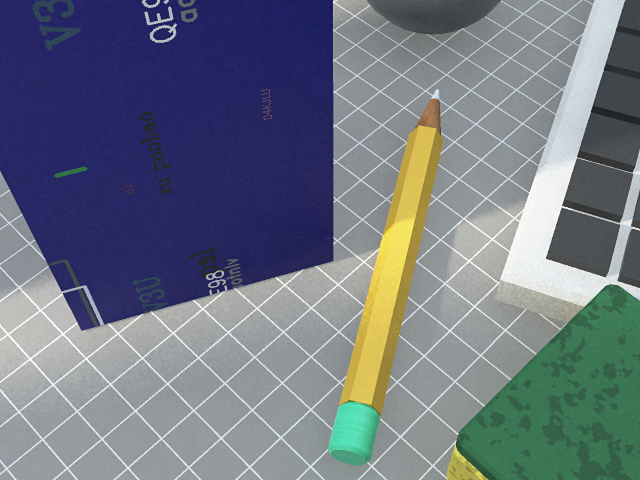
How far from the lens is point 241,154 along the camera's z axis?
0.194 meters

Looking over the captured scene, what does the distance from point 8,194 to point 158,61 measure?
11.6cm

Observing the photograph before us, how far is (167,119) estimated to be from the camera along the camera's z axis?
0.178 m

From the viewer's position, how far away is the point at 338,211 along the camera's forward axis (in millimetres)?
253

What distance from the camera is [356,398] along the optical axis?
20.8 cm

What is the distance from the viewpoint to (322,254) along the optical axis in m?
0.238

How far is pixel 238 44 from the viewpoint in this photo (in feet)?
0.550

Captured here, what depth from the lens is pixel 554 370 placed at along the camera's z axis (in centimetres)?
19.3

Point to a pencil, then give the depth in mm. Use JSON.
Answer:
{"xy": [387, 295], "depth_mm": 225}

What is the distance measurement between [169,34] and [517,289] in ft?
0.381

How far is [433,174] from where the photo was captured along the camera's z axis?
0.253 m

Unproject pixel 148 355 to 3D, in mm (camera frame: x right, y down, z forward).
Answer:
(-46, 31, 227)

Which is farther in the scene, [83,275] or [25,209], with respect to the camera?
[83,275]

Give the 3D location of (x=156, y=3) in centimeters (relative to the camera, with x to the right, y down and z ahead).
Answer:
(-3.0, -4.3, 15.4)

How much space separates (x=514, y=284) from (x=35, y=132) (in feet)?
0.413

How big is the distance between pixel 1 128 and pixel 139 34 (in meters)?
0.034

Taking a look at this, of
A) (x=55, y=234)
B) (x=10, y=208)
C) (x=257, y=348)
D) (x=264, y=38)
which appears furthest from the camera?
(x=10, y=208)
